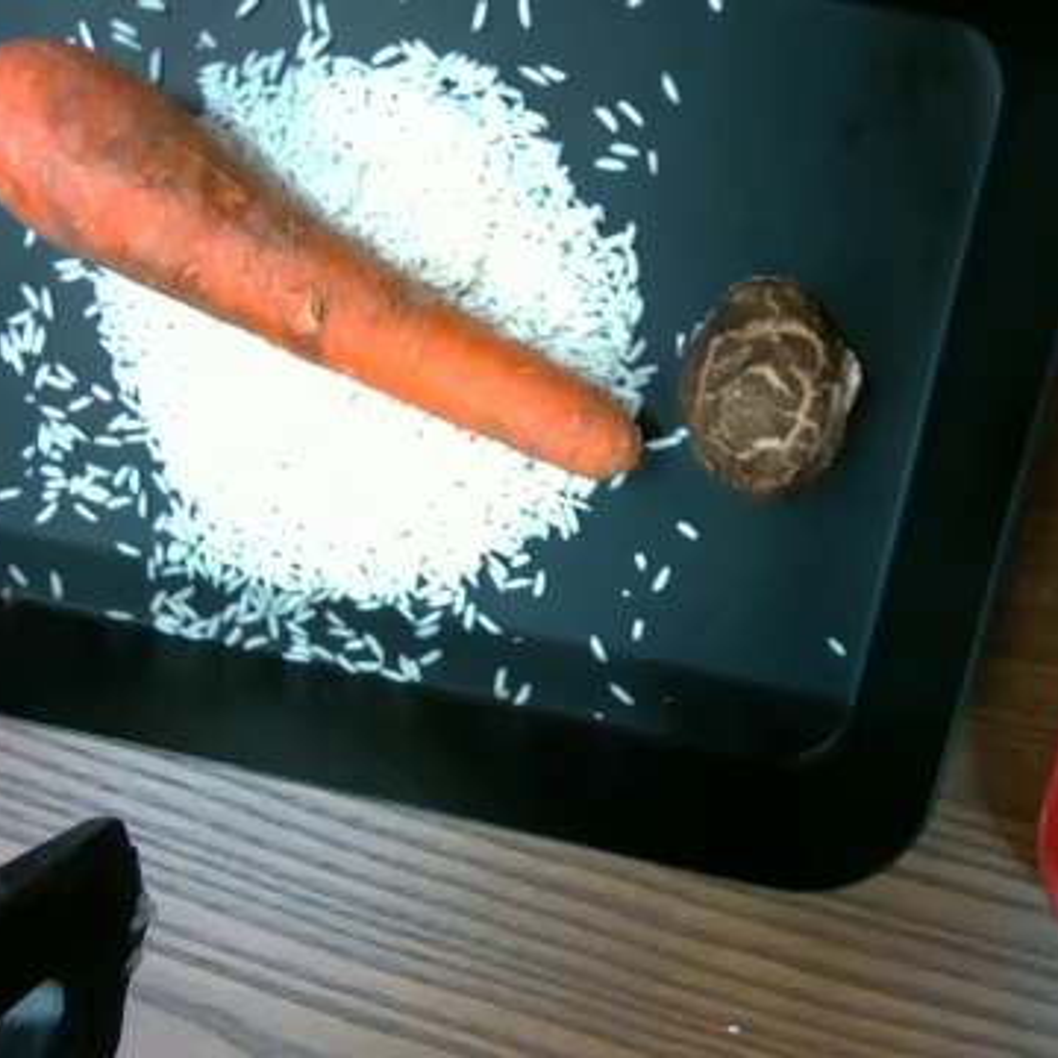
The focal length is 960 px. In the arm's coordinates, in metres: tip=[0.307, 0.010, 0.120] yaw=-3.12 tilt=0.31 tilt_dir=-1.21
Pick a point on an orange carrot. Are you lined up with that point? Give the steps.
Orange carrot: at (92, 157)
Where the gripper would land: (667, 588)
Gap right in the image ~ -0.105 m
Gap up in the image ~ 0.088 m
Image right, in the arm's axes = (cos(yaw), sin(yaw)) = (cos(-3.12), sin(-3.12)) = (-1.000, -0.022)
Image up, in the arm's axes = (-sin(yaw), cos(yaw)) = (0.022, -1.000)
Move = gap right * image right + gap up * image up = -0.105 * (-1.000, -0.022) + 0.088 * (0.022, -1.000) = (0.107, -0.086) m
Target = tip + move = (0.307, 0.010) + (0.107, -0.086) = (0.414, -0.076) m
Distance to move = sqrt(0.107**2 + (-0.086)**2) = 0.137 m
Lined up (within 0.02 m)? 0.137 >= 0.02, so no
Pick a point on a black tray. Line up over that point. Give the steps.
Black tray: at (889, 136)
Where the gripper would land: (667, 588)
Gap right in the image ~ 0.045 m
Gap up in the image ~ 0.098 m
Image right, in the arm's axes = (cos(yaw), sin(yaw)) = (cos(-3.12), sin(-3.12)) = (-1.000, -0.022)
Image up, in the arm's axes = (-sin(yaw), cos(yaw)) = (0.022, -1.000)
Move = gap right * image right + gap up * image up = 0.045 * (-1.000, -0.022) + 0.098 * (0.022, -1.000) = (-0.043, -0.099) m
Target = tip + move = (0.307, 0.010) + (-0.043, -0.099) = (0.264, -0.089) m
Distance to move = sqrt((-0.043)**2 + (-0.099)**2) = 0.108 m
Lined up already (within 0.02 m)? 0.108 >= 0.02, so no
